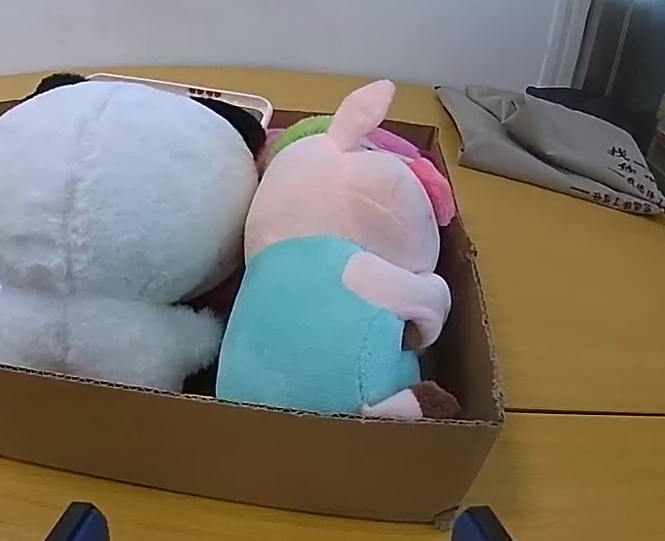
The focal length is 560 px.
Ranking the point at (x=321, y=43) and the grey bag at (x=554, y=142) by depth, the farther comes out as the point at (x=321, y=43).
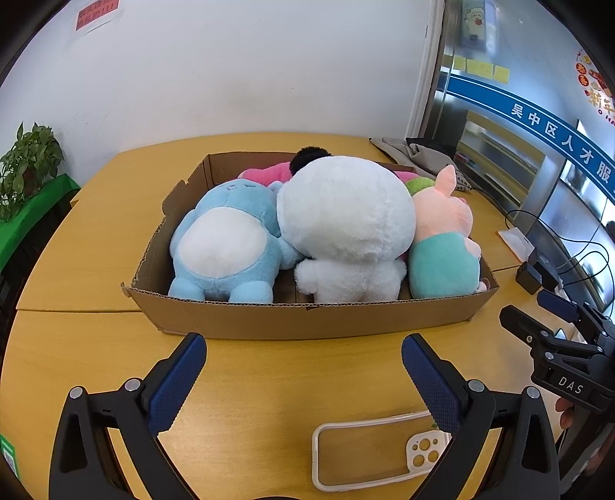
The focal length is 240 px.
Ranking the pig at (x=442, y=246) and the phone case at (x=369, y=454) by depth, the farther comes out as the pig.
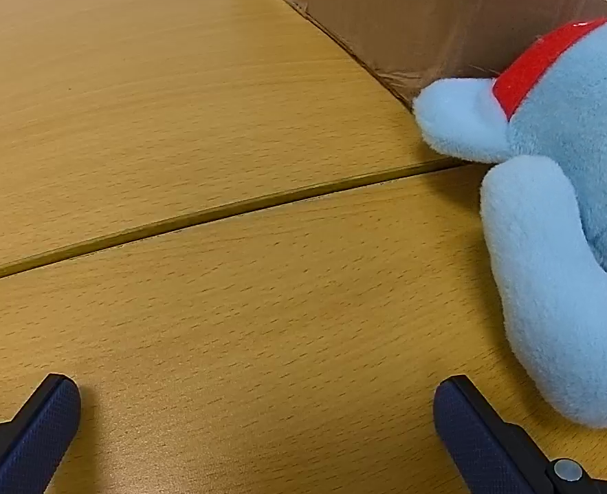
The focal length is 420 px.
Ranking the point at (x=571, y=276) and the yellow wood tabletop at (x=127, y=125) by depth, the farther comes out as the yellow wood tabletop at (x=127, y=125).
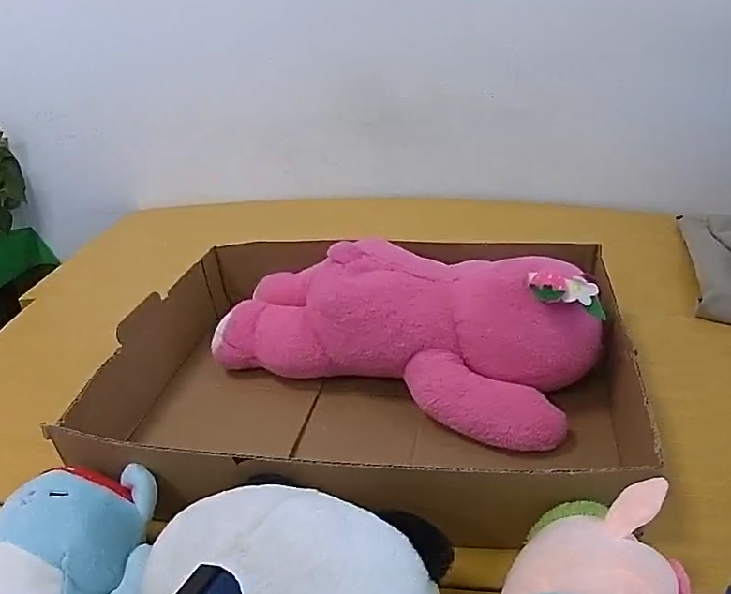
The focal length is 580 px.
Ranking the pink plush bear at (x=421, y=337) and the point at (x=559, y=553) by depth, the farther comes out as the pink plush bear at (x=421, y=337).
